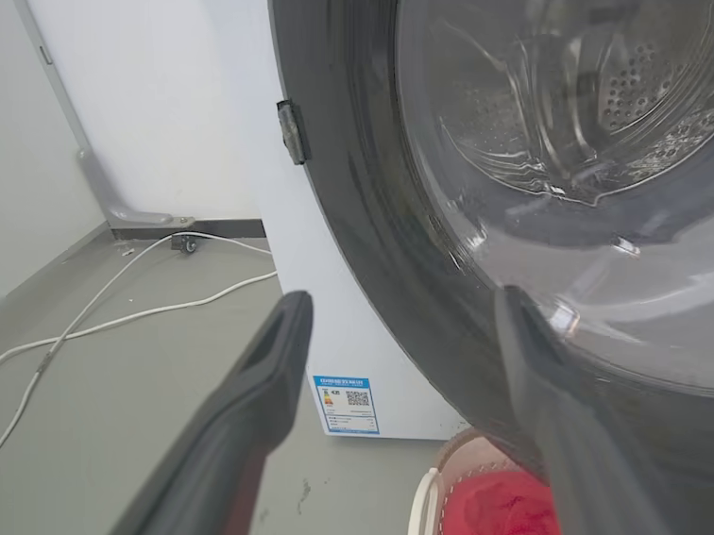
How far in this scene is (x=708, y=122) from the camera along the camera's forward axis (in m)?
0.348

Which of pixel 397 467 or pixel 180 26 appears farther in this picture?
pixel 180 26

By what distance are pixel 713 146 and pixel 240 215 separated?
3.339 feet

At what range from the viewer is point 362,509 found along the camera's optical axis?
1.850 ft

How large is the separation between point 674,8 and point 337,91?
264 mm

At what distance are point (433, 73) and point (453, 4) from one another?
5.0cm

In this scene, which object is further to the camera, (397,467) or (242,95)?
(397,467)

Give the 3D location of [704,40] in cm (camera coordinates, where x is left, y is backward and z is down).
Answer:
(-26.9, -32.1, -17.9)

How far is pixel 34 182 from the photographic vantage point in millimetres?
1038

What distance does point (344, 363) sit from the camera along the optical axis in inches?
21.16

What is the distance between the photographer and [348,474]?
60.7cm

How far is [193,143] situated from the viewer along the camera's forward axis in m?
1.096

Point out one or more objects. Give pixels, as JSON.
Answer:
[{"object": "door", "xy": [354, 189]}]

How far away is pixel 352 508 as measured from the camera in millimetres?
567

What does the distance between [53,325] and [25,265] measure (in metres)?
0.135

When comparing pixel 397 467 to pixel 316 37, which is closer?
pixel 316 37

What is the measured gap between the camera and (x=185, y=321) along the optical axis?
96.5cm

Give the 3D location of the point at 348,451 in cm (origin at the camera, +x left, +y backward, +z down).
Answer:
(1.1, -63.6, 25.2)
